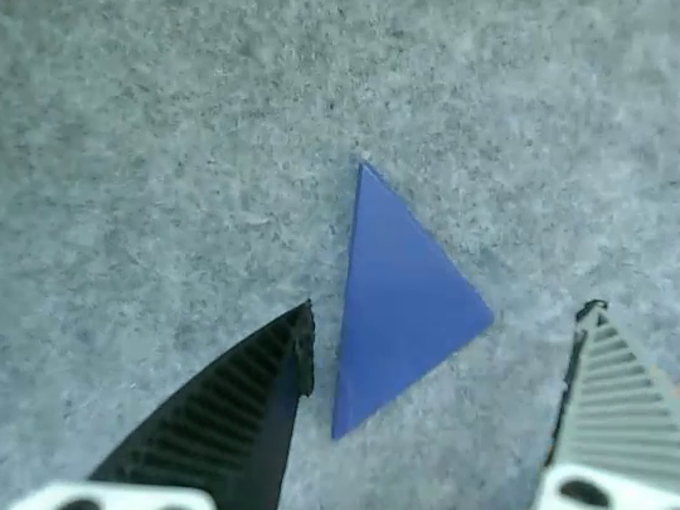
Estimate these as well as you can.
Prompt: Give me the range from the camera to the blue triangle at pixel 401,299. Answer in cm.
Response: Approximately 13.7 cm.

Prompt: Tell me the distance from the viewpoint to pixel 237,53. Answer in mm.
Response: 137 mm or so.

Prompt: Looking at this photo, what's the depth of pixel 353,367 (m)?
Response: It's roughly 0.140 m from the lens.

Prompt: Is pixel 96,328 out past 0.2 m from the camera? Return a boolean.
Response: false

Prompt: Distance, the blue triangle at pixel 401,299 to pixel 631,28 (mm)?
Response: Around 81 mm.

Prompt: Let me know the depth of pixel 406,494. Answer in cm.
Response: Estimated at 14.3 cm.

